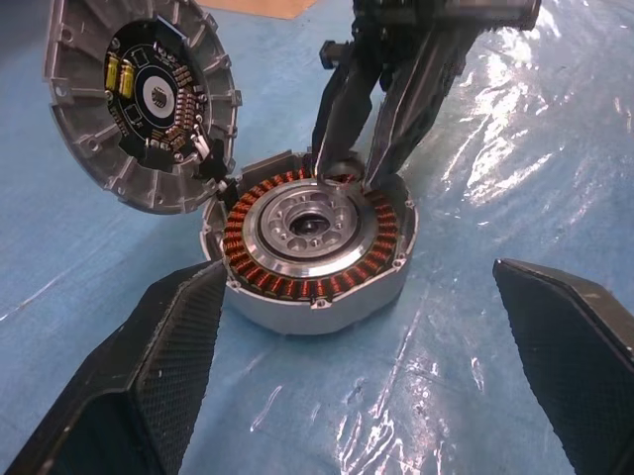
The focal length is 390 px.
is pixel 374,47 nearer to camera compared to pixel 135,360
nope
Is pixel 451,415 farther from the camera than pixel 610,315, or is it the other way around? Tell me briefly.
Farther: pixel 451,415
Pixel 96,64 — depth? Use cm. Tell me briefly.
Approximately 12.6 cm.
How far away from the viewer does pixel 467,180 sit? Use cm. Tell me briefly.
It's roughly 23.2 cm from the lens.
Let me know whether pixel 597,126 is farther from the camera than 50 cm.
nope
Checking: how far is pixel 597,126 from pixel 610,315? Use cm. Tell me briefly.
Somewhere around 26.0 cm.
